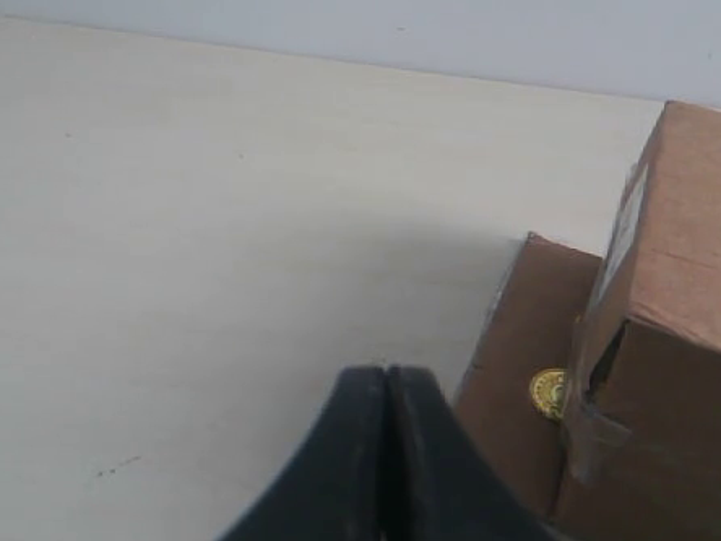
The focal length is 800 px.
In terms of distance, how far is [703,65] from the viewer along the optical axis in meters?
0.649

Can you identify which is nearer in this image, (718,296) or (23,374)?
(718,296)

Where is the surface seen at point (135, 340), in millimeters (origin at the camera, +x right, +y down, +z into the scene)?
(-109, 33, 395)

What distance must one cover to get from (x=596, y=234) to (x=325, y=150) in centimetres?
19.2

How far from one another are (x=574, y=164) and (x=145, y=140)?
0.987ft

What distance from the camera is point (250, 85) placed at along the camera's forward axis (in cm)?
62.6

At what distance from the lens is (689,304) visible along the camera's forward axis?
275 mm

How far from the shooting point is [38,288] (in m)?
0.419

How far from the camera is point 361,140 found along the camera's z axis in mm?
570

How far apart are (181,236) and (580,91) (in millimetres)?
381

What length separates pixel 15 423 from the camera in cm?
35.1

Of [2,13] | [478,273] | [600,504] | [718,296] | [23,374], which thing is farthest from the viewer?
[2,13]

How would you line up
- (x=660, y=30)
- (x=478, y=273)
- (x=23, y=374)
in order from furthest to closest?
(x=660, y=30) > (x=478, y=273) > (x=23, y=374)

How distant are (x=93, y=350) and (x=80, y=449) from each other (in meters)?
0.058

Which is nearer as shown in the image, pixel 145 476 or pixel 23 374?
pixel 145 476

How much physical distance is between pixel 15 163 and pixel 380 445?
475 mm

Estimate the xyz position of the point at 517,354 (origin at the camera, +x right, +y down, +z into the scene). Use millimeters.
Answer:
(78, 42, 399)

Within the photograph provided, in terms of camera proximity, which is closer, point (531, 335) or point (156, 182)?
point (531, 335)

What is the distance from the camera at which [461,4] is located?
0.637 m

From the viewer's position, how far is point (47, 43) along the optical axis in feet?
2.143

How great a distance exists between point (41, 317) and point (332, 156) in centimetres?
22.4

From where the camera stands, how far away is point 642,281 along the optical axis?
282mm

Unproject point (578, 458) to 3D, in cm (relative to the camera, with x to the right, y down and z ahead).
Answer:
(8.2, 7.0, 30.5)
